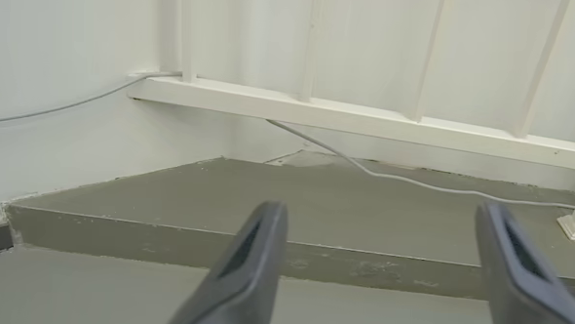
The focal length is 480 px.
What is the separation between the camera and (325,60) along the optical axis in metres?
0.961

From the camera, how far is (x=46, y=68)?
0.682 m

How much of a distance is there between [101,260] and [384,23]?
0.645m

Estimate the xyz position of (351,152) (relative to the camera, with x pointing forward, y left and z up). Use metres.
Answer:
(0.988, -0.133, 0.020)

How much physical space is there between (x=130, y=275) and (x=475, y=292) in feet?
1.777

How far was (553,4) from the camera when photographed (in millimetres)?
843

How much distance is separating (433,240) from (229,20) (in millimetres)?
498

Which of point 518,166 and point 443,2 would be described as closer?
point 443,2

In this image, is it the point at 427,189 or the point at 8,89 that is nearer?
the point at 8,89

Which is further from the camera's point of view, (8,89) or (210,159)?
(210,159)

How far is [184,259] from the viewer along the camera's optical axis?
76.0cm

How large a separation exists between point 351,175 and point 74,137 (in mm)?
474

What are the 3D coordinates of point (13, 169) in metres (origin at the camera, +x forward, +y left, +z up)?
(0.718, 0.378, -0.011)

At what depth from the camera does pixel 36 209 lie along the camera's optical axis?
740 mm

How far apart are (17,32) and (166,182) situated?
30.4 cm

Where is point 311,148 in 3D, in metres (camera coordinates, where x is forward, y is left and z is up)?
(0.960, -0.048, 0.027)

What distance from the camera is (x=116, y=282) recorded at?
72.3 cm

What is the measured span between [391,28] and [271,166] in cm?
35.3

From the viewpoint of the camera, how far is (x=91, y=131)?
0.762 metres

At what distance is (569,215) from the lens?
0.850 meters

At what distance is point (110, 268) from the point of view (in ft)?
2.449
